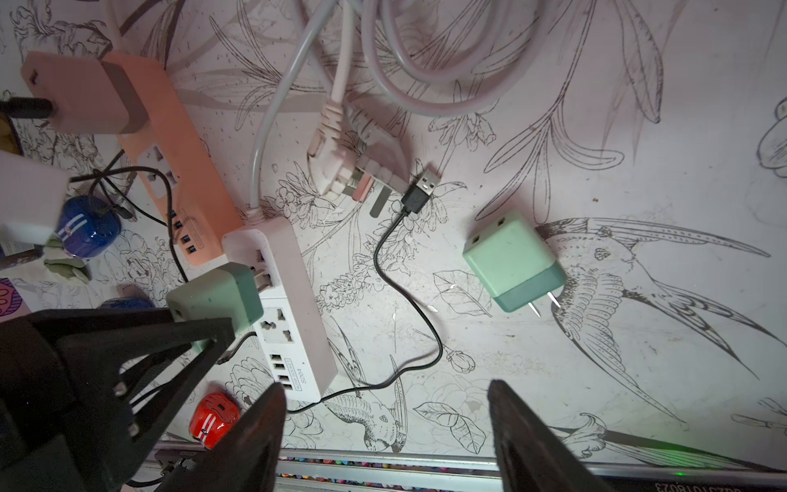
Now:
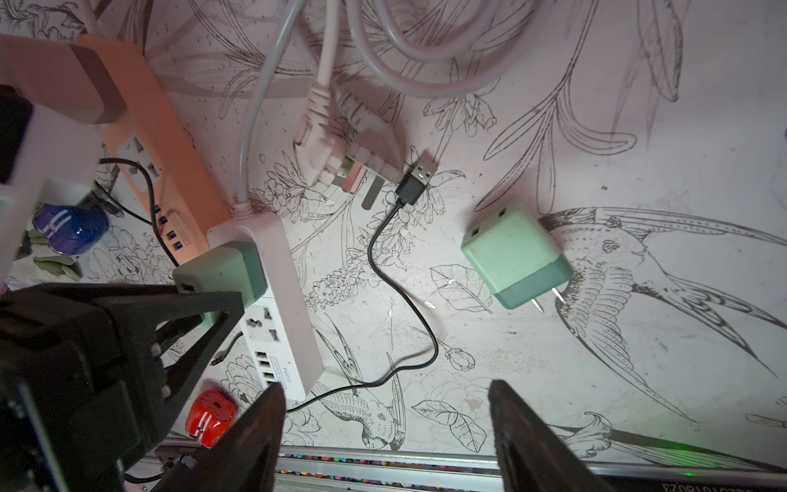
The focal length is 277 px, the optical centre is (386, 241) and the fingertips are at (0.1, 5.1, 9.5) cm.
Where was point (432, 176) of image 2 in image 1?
[436, 187]
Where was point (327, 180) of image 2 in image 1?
[338, 189]
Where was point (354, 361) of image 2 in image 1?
[358, 363]
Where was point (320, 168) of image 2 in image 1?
[332, 178]
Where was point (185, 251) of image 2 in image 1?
[198, 255]
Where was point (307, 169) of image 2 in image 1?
[319, 178]
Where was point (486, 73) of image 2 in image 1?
[486, 94]
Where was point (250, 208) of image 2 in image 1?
[261, 214]
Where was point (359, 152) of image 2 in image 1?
[368, 164]
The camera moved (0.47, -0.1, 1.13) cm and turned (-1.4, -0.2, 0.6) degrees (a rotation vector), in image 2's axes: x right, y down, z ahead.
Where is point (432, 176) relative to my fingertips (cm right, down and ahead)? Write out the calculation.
In image 1: (436, 187)
Lens distortion: small
With the camera's turn undone = (436, 187) rotated by (1.4, 0.2, -0.6) degrees = (437, 179)
Shift in x = 437 - 432 = 5 px, too small to triangulate
Estimated depth ~ 17.6 cm
Right of the camera ~ 2.9 cm
Down from the camera ~ -3.8 cm
From the fingertips = (right, down, depth) - fingertips = (2.9, -3.8, 17.6) - (0.1, 5.1, 9.5) = (2.8, -8.9, 8.1) cm
Is that point where the fingertips would close? no
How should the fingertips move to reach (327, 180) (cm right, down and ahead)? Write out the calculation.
In image 1: (338, 189)
Lens distortion: small
With the camera's turn undone = (338, 189) rotated by (1.4, 0.2, -0.6) degrees = (338, 182)
Shift in x = 338 - 327 = 11 px
Pixels from centre = 338 - 386 = -48 px
Depth = (focal length * move right - pixels from centre * move ahead) / shift = (277 * 0.47 - (-48) * 1.13) / 11 = (130.19 - (-54.24)) / 11 = 184.43 / 11 = 16.8 cm
Right of the camera ~ -3.6 cm
Down from the camera ~ -3.4 cm
From the fingertips = (right, down, depth) - fingertips = (-3.6, -3.4, 16.8) - (0.1, 5.1, 9.5) = (-3.7, -8.5, 7.3) cm
Is that point where the fingertips would close? no
